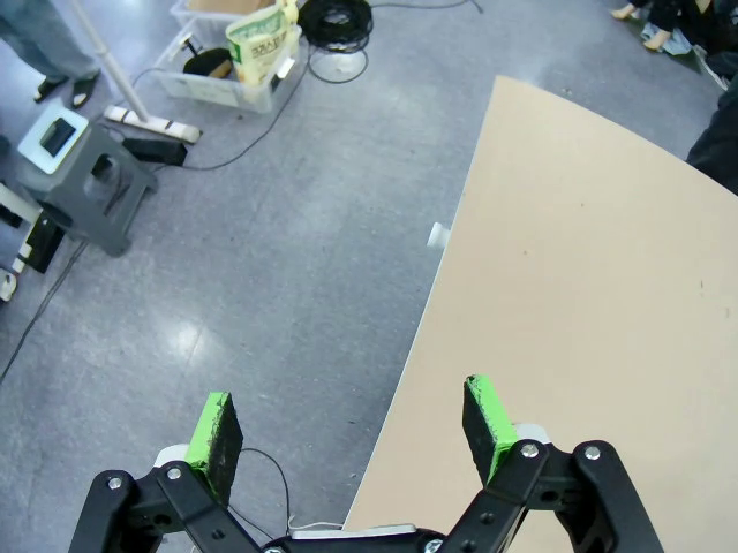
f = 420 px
<question>Depth comparison between pixel (100, 364) and pixel (618, 232): which is farther?</question>
<answer>Pixel (100, 364).</answer>
<question>Between pixel (415, 173) and pixel (254, 480), which is further from where the shot was taken?</question>
<answer>Pixel (415, 173).</answer>
<question>How far does the camera sit from pixel (468, 91)? A rough figure will do.</question>
<answer>1.5 m.</answer>
<question>How far is pixel (618, 232) located from pixel (153, 130)? A rough figure will do.</question>
<answer>1.7 m.</answer>
<question>From this vantage point, how far off is pixel (157, 176)? A rough figure will do.</question>
<answer>1.5 m.</answer>
<question>distance pixel (415, 173) and pixel (254, 480)
A rough figure will do.</question>
<answer>1.2 m.</answer>
<question>what depth is pixel (153, 130) at
A rough figure will do.</question>
<answer>1.5 m.</answer>
